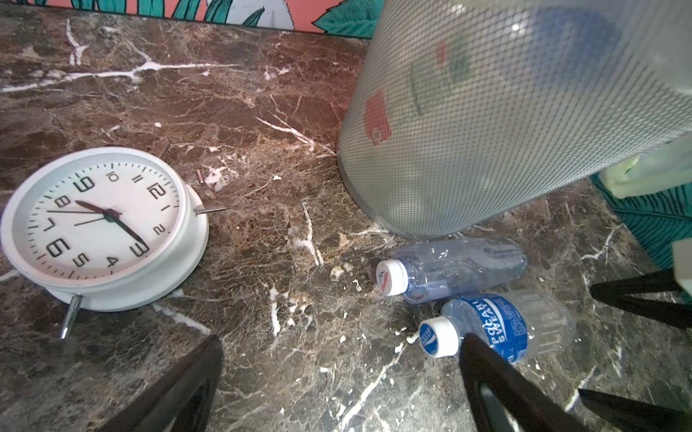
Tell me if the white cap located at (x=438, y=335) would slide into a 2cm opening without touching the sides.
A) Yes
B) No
B)
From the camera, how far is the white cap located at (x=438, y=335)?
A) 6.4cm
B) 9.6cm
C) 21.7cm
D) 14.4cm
C)
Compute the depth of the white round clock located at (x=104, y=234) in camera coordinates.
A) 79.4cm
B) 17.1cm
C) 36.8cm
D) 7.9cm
B)
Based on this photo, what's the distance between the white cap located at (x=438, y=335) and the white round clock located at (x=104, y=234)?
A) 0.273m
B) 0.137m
A)
